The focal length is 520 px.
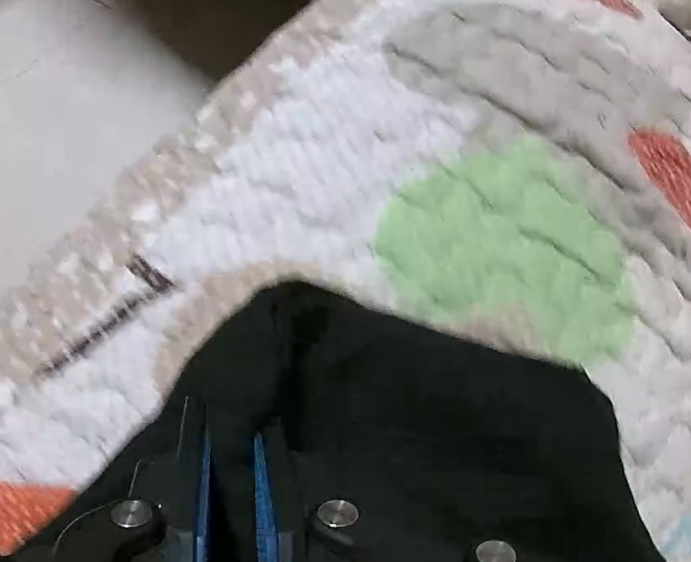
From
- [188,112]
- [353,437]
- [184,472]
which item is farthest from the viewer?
[188,112]

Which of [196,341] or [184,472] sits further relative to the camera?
[196,341]

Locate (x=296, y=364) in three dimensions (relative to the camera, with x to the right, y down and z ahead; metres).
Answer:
(-0.013, 0.022, 0.137)

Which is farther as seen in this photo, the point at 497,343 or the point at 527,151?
the point at 527,151

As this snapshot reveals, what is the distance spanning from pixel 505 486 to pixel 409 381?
0.041 meters

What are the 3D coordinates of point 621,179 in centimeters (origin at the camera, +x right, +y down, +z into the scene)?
(11.6, -4.0, 18.8)

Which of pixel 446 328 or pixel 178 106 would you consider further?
pixel 178 106

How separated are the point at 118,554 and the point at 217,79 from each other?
670mm

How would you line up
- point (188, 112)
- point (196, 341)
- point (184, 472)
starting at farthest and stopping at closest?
point (188, 112) → point (196, 341) → point (184, 472)

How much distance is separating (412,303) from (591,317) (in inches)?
2.67

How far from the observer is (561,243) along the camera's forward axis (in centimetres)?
17.9

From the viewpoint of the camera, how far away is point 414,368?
14.4 centimetres

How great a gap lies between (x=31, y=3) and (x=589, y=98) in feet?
2.943

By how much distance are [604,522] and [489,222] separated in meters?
0.107

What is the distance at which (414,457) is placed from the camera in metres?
0.132

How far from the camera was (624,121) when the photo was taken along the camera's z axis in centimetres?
19.9

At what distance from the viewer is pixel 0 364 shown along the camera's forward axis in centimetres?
17.0

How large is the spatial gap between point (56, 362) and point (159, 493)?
11.3cm

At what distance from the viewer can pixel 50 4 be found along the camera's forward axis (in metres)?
0.683

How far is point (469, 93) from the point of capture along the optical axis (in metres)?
0.201

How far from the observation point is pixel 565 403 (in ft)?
0.468

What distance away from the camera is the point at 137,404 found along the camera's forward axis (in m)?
0.153

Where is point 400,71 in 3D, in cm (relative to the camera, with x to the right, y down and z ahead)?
(2.7, -8.7, 20.6)
